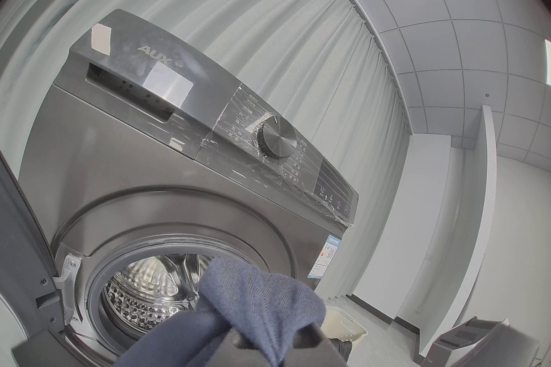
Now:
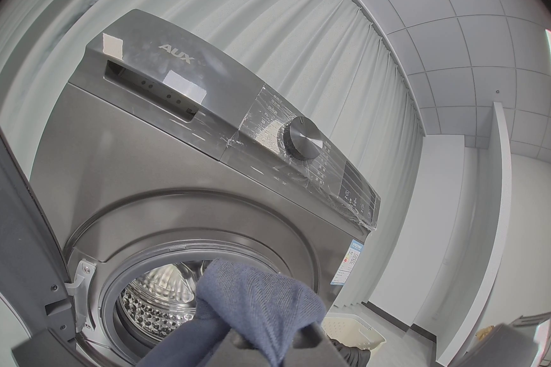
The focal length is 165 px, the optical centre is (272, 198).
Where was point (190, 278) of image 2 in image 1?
[174, 272]
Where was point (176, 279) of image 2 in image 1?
[160, 273]
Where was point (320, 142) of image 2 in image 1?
[294, 141]
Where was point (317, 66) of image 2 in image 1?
[305, 62]
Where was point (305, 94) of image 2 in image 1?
[291, 91]
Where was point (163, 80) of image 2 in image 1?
[141, 82]
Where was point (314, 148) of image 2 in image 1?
[287, 147]
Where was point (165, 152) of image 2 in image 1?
[143, 151]
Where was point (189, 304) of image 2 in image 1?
[174, 298]
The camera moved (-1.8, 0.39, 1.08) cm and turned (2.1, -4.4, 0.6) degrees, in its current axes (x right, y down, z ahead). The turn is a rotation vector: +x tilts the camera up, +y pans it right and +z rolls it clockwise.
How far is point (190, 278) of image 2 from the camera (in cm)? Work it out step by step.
Same point in image 1: (174, 272)
Lens distortion: too large to triangulate
Depth by eye ~ 46.3 cm
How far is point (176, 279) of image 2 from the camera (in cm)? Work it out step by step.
Same point in image 1: (160, 273)
Lens distortion: too large to triangulate
Depth by eye ~ 44.4 cm
